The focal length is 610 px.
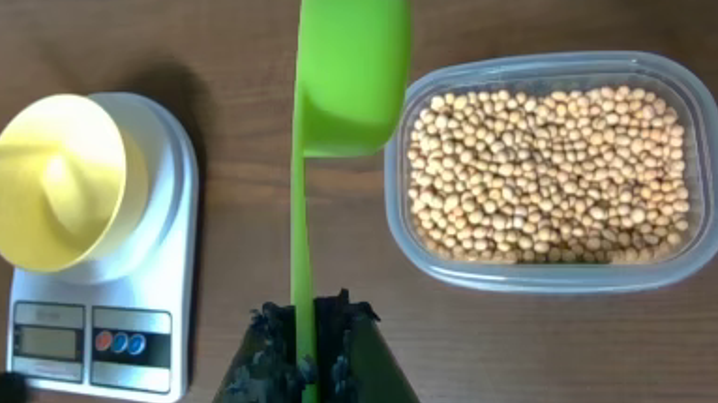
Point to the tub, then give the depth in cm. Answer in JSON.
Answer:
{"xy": [715, 194], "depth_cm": 29.5}

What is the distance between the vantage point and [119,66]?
1.593 ft

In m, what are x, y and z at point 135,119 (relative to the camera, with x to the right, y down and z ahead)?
(-0.157, -0.058, 0.412)

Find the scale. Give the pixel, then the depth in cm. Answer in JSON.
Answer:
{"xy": [171, 212], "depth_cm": 41.5}

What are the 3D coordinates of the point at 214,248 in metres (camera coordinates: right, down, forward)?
(-0.105, 0.034, 0.437)

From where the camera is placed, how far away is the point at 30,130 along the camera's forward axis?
15.81 inches

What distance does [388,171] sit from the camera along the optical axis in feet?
1.102

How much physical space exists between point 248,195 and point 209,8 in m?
0.161

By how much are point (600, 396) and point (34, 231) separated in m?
0.373

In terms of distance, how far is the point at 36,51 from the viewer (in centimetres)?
51.3

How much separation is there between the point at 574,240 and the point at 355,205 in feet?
0.472

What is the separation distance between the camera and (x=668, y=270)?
0.975ft

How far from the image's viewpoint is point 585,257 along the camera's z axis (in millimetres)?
324

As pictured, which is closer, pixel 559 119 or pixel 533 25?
pixel 559 119

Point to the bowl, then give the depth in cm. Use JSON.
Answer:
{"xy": [57, 179], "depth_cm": 42.5}

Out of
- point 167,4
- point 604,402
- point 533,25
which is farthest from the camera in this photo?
point 167,4

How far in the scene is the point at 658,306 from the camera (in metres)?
0.362

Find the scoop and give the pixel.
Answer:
[353,36]

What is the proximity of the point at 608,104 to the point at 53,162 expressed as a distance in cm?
36.6

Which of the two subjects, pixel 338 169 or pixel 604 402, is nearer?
pixel 604 402

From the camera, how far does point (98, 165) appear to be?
41.8 cm
